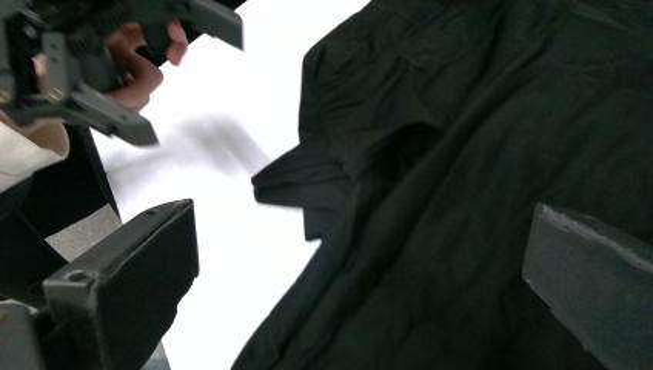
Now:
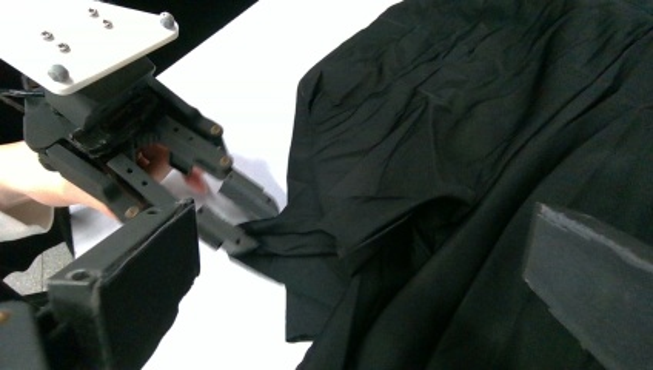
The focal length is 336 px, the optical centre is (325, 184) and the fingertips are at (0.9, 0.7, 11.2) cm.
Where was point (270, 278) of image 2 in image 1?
[288, 206]
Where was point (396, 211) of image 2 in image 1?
[385, 133]
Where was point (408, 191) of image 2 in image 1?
[393, 121]
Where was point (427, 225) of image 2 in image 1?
[408, 150]
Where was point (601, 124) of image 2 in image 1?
[533, 75]
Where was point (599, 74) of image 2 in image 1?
[532, 41]
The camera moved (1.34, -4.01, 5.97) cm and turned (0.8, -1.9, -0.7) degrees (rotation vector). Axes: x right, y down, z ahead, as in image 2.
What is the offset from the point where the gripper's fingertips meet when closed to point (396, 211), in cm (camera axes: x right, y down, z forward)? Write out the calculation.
Match in image 1: (385, 133)
Lens distortion: small
Corrected for the turn = (385, 133) rotated by (-0.8, 1.9, 0.7) degrees = (397, 138)
Disparity in y = 138 - 211 = -73 px
Pixels from centre = 138 - 184 = -46 px
Depth = (focal length * move down - pixels from centre * move ahead) / disparity = (336 * (-4.01) - (-46) * 5.97) / (-73) = (-1347.36 - (-274.62)) / (-73) = -1072.74 / (-73) = 14.7 cm
Right of the camera = (x - centre x) * depth / focal length = (396 - 325) * 14.7 / 336 = 3.1 cm
Down from the camera = (y - centre y) * depth / focal length = (211 - 184) * 14.7 / 336 = 1.2 cm
Offset = (right, down, depth) - fingertips = (3.1, 1.2, 14.7) - (0.9, 0.7, 11.2) = (2.2, 0.5, 3.5) cm
Between the fingers? no
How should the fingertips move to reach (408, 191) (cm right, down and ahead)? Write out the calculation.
Match in image 1: (393, 121)
Lens distortion: small
Corrected for the turn = (393, 121) rotated by (-0.8, 1.9, 0.7) degrees = (405, 126)
Disparity in y = 126 - 191 = -65 px
Pixels from centre = 126 - 184 = -58 px
Depth = (focal length * move down - pixels from centre * move ahead) / disparity = (336 * (-4.01) - (-58) * 5.97) / (-65) = (-1347.36 - (-346.26)) / (-65) = -1001.1 / (-65) = 15.4 cm
Right of the camera = (x - centre x) * depth / focal length = (408 - 325) * 15.4 / 336 = 3.8 cm
Down from the camera = (y - centre y) * depth / focal length = (191 - 184) * 15.4 / 336 = 0.3 cm
Offset = (right, down, depth) - fingertips = (3.8, 0.3, 15.4) - (0.9, 0.7, 11.2) = (2.9, -0.4, 4.2) cm
Between the fingers? no
